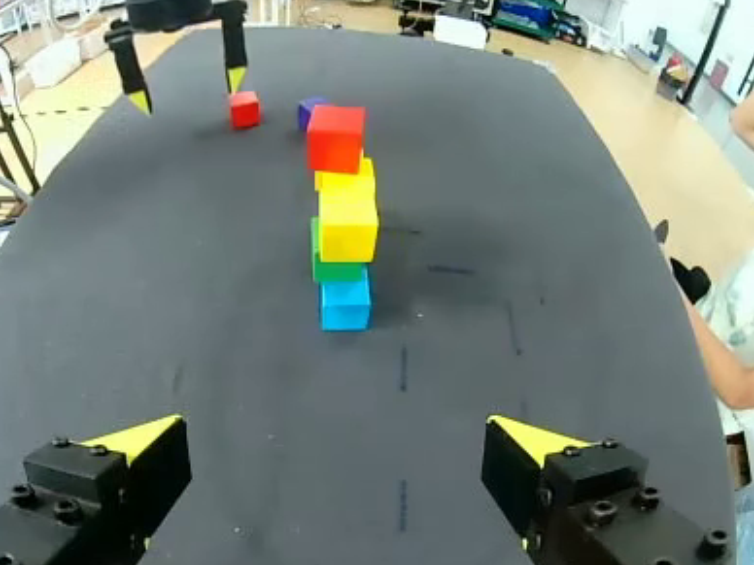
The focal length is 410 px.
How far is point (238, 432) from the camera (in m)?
0.225
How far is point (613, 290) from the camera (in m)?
0.310
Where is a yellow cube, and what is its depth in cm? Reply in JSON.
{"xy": [348, 214], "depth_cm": 21.6}
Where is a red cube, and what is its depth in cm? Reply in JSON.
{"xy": [335, 129], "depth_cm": 21.6}
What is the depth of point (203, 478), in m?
0.205
